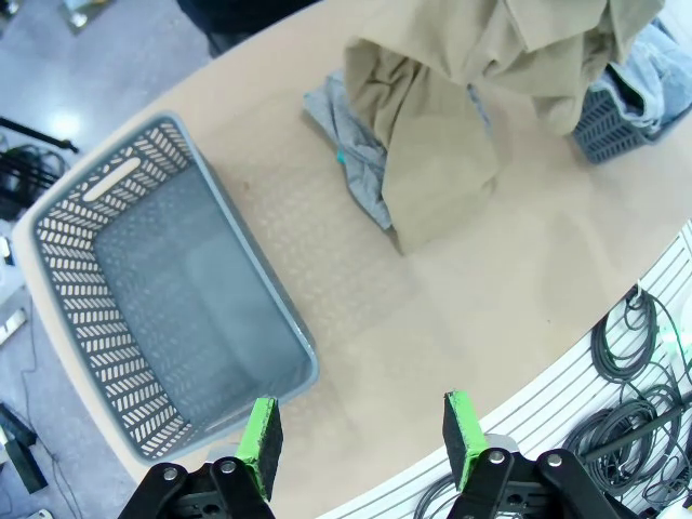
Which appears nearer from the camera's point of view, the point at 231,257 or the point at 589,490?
the point at 589,490

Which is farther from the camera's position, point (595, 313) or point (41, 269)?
point (595, 313)

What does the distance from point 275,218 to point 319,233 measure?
0.06 m

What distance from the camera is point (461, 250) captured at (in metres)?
0.46

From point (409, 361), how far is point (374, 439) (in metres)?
0.11

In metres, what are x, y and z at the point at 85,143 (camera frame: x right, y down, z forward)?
(-1.108, -0.501, 1.378)

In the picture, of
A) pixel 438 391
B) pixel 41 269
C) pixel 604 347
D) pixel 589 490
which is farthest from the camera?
pixel 604 347

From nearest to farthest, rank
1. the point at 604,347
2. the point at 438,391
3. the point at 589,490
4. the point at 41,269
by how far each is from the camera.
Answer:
1. the point at 589,490
2. the point at 41,269
3. the point at 438,391
4. the point at 604,347

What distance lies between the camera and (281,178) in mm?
468

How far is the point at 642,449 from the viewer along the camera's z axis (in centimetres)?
56.2

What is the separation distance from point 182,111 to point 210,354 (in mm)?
321

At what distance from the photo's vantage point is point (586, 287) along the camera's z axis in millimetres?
459

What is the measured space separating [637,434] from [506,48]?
72.8 centimetres

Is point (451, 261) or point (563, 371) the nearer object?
point (451, 261)

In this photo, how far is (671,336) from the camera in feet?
1.91

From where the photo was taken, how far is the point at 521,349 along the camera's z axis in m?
0.45

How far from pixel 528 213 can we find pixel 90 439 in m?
1.75

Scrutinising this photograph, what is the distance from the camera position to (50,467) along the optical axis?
4.146 ft

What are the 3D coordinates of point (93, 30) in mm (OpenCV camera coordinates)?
(-1235, -1129, 1410)

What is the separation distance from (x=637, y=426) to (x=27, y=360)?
83.74 inches

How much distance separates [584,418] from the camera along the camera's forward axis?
584 millimetres

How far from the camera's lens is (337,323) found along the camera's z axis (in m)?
0.46

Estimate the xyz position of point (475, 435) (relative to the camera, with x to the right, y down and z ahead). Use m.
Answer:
(0.037, 0.050, 0.100)
